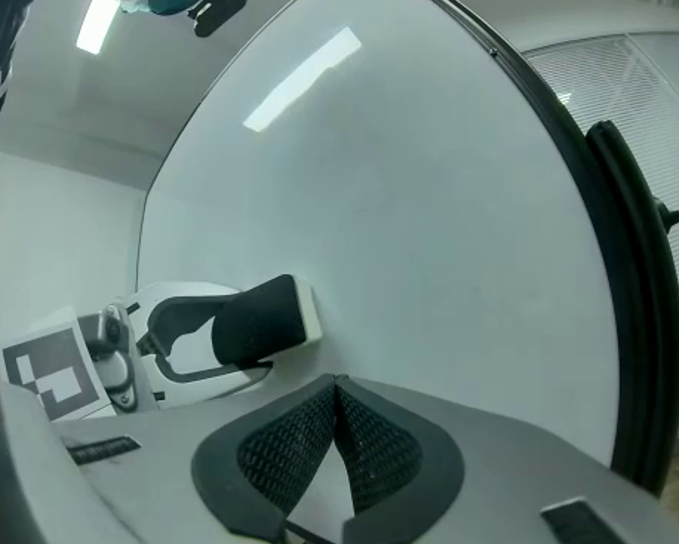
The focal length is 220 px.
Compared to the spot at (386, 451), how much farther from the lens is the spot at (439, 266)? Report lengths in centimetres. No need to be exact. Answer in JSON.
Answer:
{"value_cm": 6}
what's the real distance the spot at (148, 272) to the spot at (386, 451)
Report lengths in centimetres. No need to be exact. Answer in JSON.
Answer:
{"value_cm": 78}
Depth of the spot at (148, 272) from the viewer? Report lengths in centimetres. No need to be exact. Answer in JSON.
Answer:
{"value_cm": 56}
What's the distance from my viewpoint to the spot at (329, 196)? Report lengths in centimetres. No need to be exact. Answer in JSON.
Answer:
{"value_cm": 17}
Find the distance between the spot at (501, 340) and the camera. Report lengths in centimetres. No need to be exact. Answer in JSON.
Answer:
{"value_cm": 10}
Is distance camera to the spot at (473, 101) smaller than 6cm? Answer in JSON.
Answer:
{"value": false}
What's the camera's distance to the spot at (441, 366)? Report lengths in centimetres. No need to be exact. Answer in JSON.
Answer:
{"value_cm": 12}
